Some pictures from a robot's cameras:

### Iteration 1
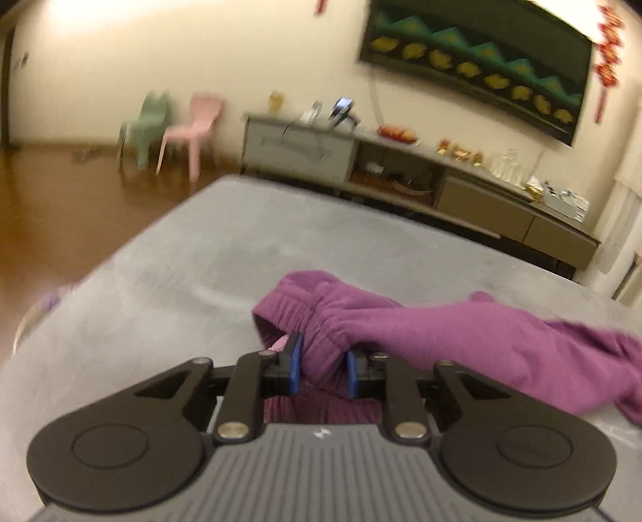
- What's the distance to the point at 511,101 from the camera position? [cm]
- 124.0 centimetres.
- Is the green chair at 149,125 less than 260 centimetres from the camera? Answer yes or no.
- Yes.
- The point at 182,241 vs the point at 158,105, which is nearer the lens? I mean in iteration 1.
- The point at 182,241.
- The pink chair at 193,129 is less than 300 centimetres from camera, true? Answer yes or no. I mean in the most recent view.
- Yes.

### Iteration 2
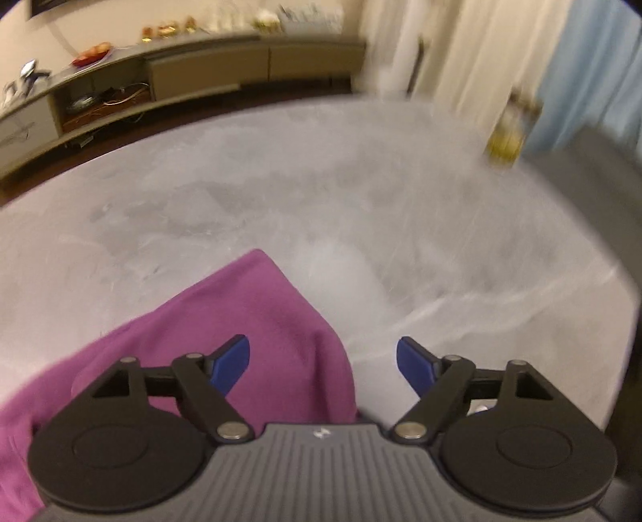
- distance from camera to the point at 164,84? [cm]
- 96.6 centimetres.
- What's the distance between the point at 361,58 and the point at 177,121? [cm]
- 104.6 centimetres.
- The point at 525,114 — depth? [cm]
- 40.7 centimetres.
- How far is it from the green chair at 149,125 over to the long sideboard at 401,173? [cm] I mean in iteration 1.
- 174.4 centimetres.
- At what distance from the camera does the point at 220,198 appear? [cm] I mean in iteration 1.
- 51.2 centimetres.

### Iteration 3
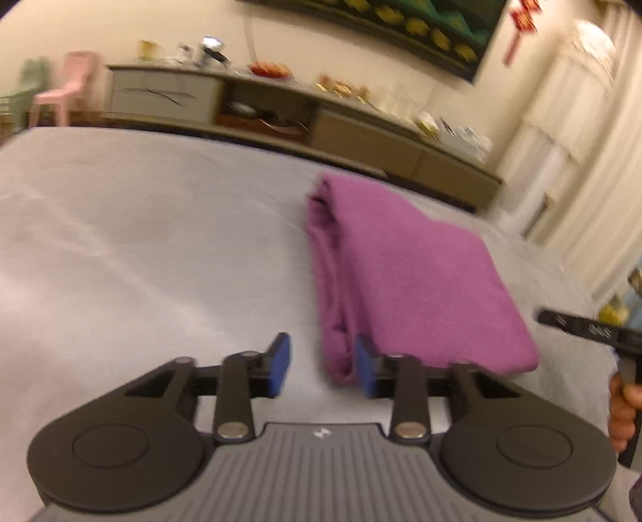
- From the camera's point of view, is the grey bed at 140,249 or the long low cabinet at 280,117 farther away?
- The long low cabinet.
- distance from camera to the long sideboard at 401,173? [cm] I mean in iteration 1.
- 164.3 centimetres.
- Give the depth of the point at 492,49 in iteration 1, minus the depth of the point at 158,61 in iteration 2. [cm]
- 23.6 centimetres.
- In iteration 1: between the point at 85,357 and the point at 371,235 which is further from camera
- The point at 371,235.
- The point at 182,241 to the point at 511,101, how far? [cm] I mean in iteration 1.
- 177.5 centimetres.
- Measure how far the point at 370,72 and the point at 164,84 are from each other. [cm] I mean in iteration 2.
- 115.7 centimetres.
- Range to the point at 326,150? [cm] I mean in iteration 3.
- 133.5 centimetres.
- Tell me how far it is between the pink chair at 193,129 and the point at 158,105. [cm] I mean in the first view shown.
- 46.0 centimetres.
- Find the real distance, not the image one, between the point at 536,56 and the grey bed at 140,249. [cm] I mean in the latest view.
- 242.3 centimetres.
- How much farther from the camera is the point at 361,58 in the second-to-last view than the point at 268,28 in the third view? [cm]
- 19.3 centimetres.
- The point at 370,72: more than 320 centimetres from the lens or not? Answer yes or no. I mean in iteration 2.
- No.
